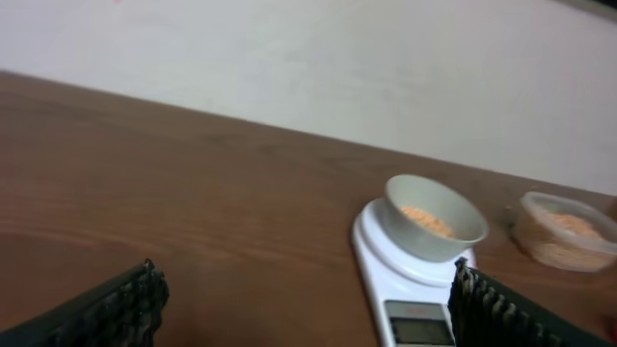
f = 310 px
The off-center distance of the scale near (410, 280) from the gripper centerline is 4.2 in to the right.
Looking down the gripper's axis, the fingertips are behind the scale near (410, 280) by 7.0 in.
